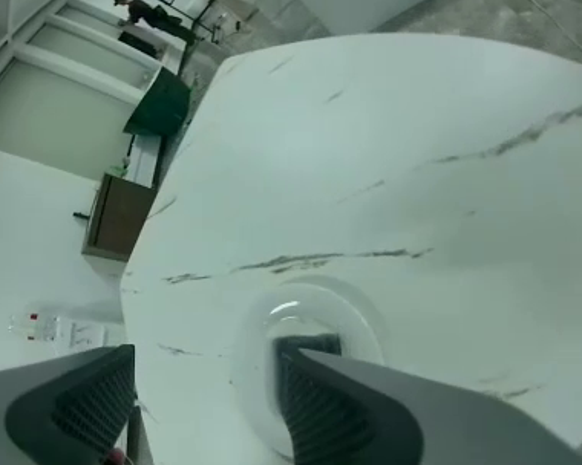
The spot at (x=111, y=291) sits 1.996 m from the camera.
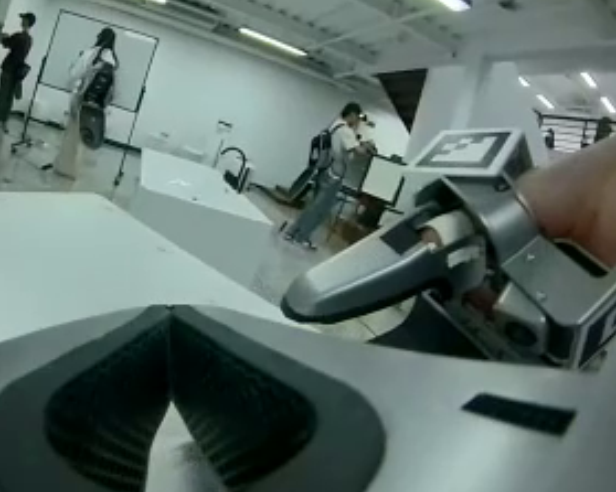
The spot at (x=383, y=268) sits 0.212 m from the camera.
